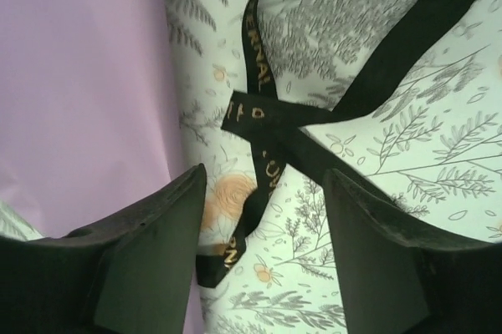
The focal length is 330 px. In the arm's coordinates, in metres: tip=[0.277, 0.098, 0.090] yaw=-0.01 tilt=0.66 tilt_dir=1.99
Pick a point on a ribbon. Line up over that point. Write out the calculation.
Ribbon: pixel (375, 75)
Going straight down, the gripper lands at: (301, 130)
Error right in the picture ≈ 0.045 m
Error up in the picture ≈ 0.038 m
Picture right, in the arm's axes = (cos(yaw), sin(yaw)) = (cos(-0.01), sin(-0.01)) = (1.000, -0.010)
Picture up, in the arm's axes = (-sin(yaw), cos(yaw)) = (0.010, 1.000)
Move = error right · picture right + error up · picture up = 0.045 · (1.000, -0.010) + 0.038 · (0.010, 1.000) = (0.045, 0.038) m
New position = tip + move = (0.277, 0.098) + (0.045, 0.038) = (0.322, 0.136) m
Distance to move = √(0.045² + 0.038²) = 0.059 m
Lined up before moving (within 0.02 m)? 0.059 ≥ 0.02, so no
